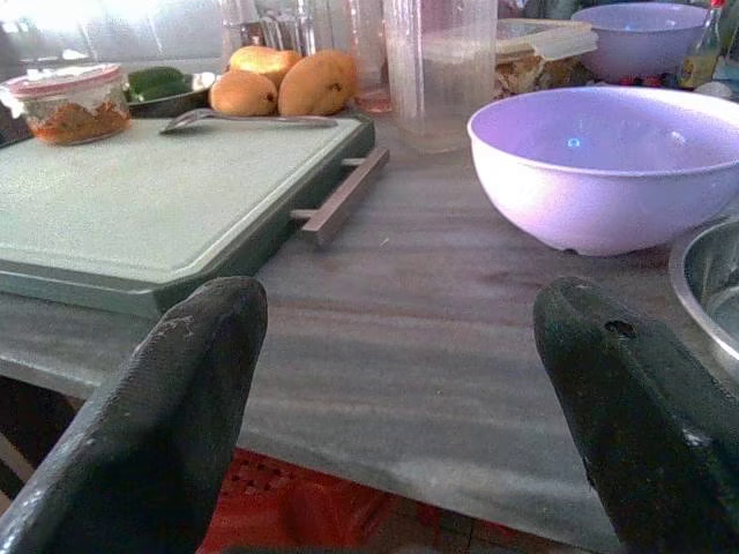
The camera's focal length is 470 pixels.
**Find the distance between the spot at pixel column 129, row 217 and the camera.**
12 in

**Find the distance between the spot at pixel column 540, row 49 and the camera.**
17 in

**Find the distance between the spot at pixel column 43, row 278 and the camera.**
10 in

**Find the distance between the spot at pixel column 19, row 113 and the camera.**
18 in

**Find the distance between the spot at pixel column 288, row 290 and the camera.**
10 in

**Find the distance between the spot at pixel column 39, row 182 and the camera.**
15 in

